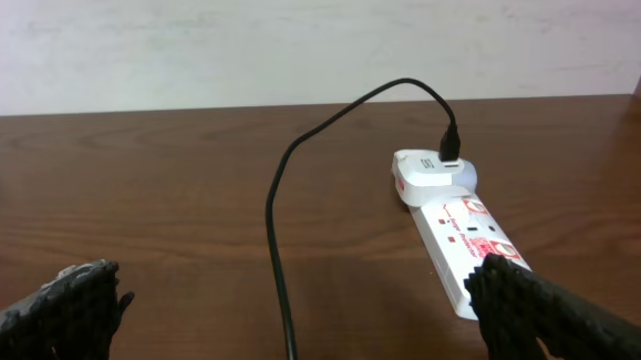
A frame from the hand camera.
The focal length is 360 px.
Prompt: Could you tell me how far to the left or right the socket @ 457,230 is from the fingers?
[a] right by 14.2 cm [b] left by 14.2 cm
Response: a

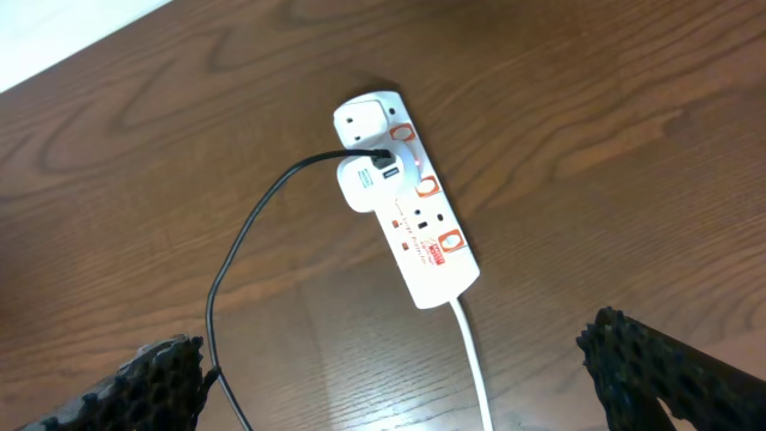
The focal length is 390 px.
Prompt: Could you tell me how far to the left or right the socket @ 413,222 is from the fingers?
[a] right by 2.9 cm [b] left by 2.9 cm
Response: a

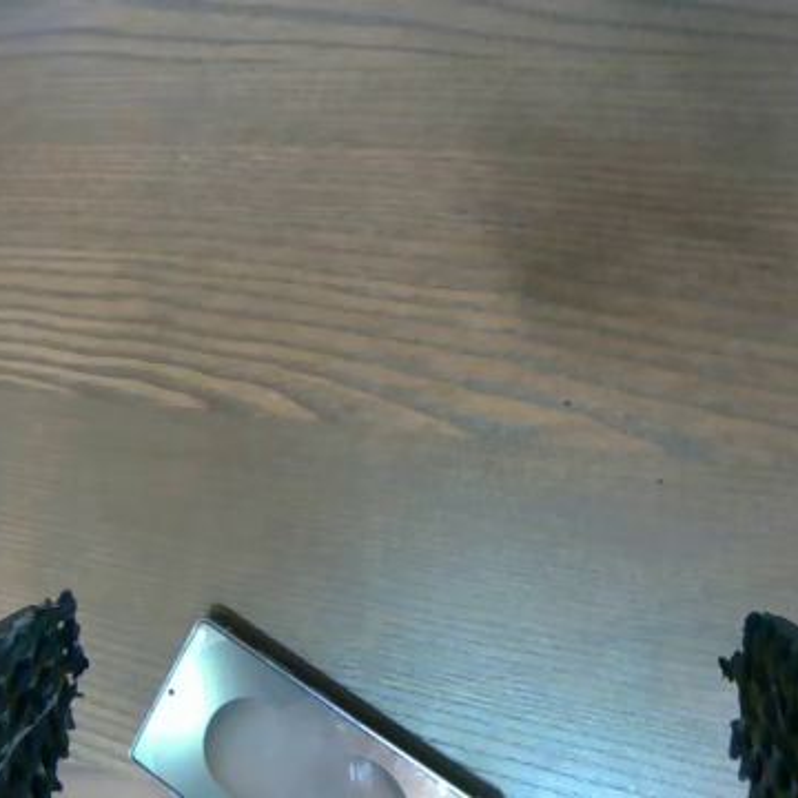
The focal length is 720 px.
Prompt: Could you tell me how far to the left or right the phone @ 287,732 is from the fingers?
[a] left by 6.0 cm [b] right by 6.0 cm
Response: a

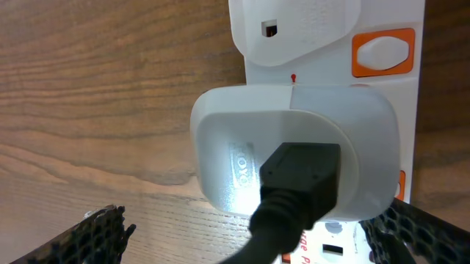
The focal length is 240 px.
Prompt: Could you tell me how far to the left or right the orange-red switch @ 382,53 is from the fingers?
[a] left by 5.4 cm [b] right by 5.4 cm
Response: b

